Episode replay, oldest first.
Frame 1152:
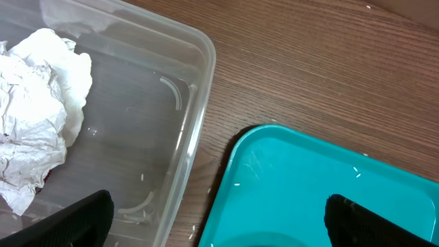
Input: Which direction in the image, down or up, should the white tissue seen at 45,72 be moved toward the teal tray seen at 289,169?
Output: down
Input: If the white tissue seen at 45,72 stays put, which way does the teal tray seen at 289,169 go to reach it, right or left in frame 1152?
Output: left
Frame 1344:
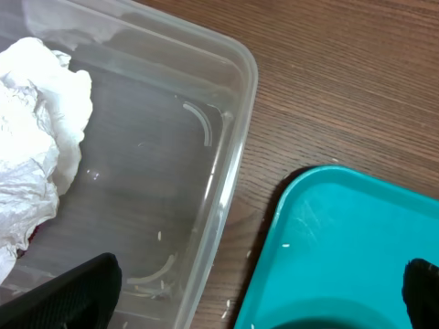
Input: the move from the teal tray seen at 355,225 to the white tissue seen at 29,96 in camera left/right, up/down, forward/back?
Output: left by 8.9 inches, then up by 3.8 inches, then back by 3.0 inches
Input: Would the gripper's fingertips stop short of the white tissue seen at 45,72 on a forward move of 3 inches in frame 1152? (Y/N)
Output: Y
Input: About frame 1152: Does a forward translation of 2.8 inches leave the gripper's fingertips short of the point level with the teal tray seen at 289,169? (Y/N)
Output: Y
